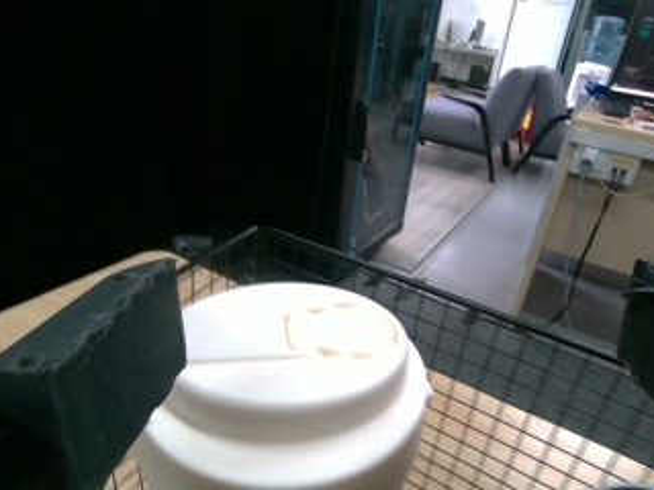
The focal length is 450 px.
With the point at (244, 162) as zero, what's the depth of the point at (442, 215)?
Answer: ~0.95m
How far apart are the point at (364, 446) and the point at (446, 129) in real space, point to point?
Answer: ~3.33m
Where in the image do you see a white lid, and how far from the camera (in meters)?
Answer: (289, 399), 0.11m
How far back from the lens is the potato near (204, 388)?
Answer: not in view
